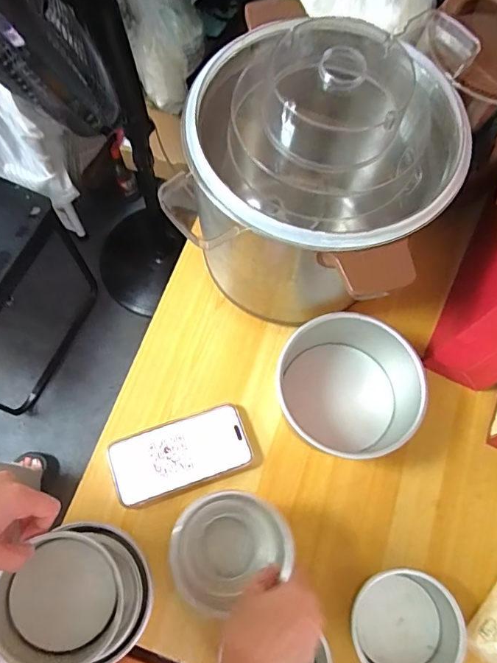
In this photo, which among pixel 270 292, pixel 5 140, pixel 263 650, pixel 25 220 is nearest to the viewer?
pixel 263 650

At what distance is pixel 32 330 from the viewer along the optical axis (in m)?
1.40

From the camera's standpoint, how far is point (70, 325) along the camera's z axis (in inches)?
55.44

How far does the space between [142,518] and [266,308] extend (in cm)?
28.7

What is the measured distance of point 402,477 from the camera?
55.9cm

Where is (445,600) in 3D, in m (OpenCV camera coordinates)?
(0.200, 0.275, 0.470)

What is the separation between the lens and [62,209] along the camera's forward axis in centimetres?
135.4

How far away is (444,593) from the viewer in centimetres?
47.1

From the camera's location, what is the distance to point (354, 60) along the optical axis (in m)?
0.42

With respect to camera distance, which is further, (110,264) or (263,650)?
(110,264)

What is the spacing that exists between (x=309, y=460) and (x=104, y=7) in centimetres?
71.6

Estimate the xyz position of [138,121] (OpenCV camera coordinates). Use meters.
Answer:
(-0.225, -0.421, 0.985)

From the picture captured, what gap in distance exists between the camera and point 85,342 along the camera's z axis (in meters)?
1.35

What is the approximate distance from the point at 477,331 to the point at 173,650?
459 mm

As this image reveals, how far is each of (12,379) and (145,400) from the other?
98.8 centimetres

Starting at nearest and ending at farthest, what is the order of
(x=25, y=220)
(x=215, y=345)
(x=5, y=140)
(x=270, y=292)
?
(x=270, y=292) → (x=215, y=345) → (x=25, y=220) → (x=5, y=140)

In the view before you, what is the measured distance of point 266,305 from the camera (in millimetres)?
572

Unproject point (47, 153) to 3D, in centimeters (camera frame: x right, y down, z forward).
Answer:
(-49.7, -43.4, 118.3)

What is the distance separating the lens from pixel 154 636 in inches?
18.76

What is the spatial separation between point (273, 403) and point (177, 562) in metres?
0.22

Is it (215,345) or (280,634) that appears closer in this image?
(280,634)

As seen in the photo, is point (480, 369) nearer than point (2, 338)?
Yes

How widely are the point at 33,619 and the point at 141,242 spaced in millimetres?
1207
